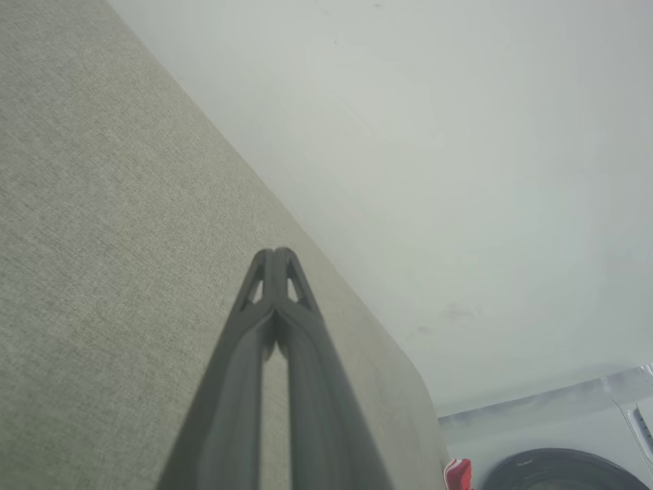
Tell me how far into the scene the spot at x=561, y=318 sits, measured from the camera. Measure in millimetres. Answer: 899 mm.
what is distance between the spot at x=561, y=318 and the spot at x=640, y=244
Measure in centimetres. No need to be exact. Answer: 25 cm.
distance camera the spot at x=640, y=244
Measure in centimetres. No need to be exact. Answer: 77 cm.
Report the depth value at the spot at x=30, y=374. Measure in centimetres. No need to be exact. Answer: 13 cm.
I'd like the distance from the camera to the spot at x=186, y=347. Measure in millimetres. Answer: 203 mm.
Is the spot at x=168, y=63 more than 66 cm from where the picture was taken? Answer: No.
